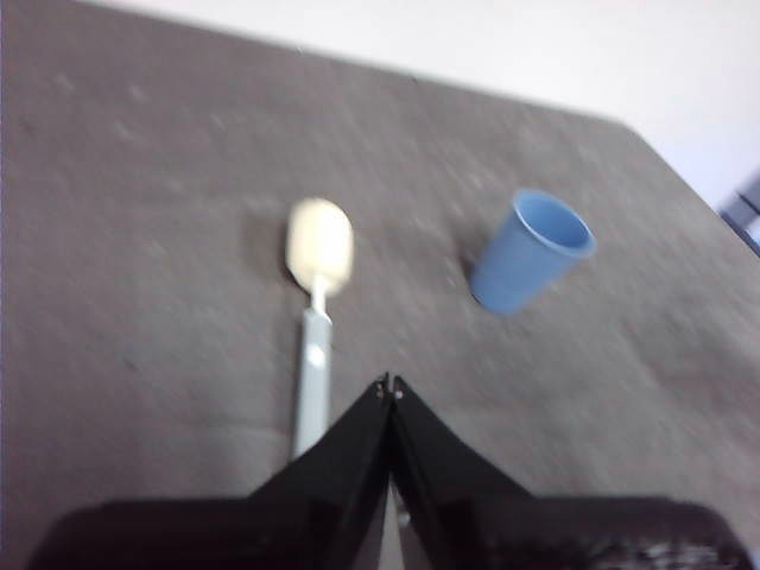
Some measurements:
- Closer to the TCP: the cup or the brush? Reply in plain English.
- I'd say the brush.
